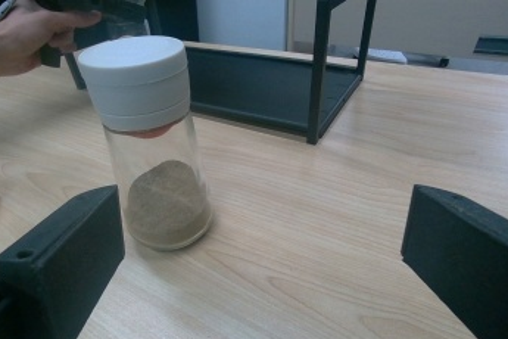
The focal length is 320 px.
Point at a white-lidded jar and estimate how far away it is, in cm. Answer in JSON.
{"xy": [133, 67], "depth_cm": 17.9}
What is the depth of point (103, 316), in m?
0.227
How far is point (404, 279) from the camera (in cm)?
24.3
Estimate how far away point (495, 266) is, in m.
0.069
